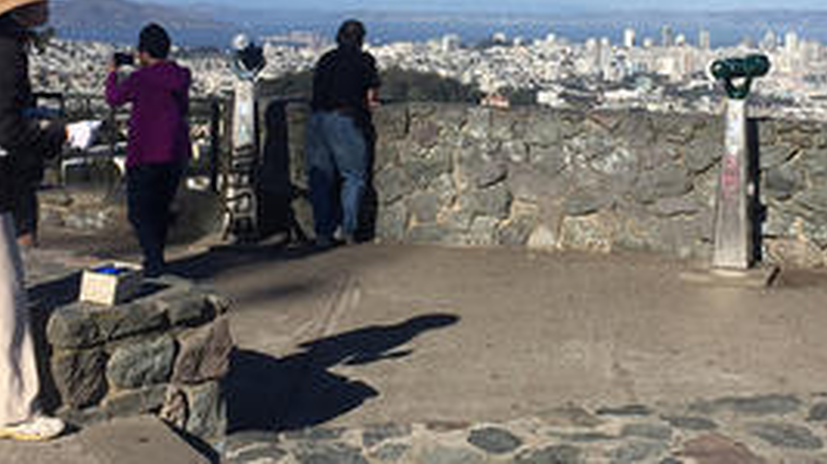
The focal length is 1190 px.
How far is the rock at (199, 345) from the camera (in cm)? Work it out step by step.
Endpoints: (218, 317), (218, 378)
True span ≈ 25.5 cm
Span in pixels = 378 - 317 = 61 px
Depth = focal length * true span / span in pixels = 1190 * 25.5 / 61 = 497.5 cm
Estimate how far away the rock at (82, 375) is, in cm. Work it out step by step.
Endpoints: (78, 349), (78, 410)
True span ≈ 23.5 cm
Span in pixels = 410 - 349 = 61 px
Depth = focal length * true span / span in pixels = 1190 * 23.5 / 61 = 458.4 cm
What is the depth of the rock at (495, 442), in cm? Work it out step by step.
Endpoints: (469, 432), (521, 445)
True span ≈ 18.2 cm
Span in pixels = sqrt((521 - 469)^2 + (445 - 432)^2) = 54 px
Depth = focal length * true span / span in pixels = 1190 * 18.2 / 54 = 401.1 cm
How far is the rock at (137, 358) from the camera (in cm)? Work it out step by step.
Endpoints: (105, 368), (176, 357)
True span ≈ 28.5 cm
Span in pixels = sqrt((176 - 105)^2 + (368 - 357)^2) = 72 px
Depth = focal length * true span / span in pixels = 1190 * 28.5 / 72 = 471.0 cm
